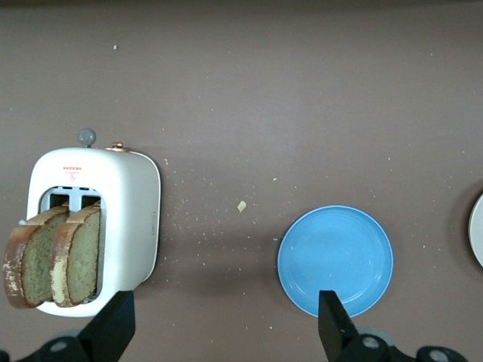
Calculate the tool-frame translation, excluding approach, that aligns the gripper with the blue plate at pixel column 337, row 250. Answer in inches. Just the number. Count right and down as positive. (+6.6, +3.8)
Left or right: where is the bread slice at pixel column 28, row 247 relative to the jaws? left
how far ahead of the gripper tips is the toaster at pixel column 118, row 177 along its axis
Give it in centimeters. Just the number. 24.0
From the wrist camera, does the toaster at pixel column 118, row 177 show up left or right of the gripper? left
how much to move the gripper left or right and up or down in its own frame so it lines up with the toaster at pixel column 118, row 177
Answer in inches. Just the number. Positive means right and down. (-6.1, -1.7)
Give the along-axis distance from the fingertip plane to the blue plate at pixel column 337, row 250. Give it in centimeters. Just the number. 37.9
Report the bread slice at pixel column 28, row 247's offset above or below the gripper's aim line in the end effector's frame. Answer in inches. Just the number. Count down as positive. +1.1
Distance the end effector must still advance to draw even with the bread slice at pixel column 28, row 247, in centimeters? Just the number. 16.9
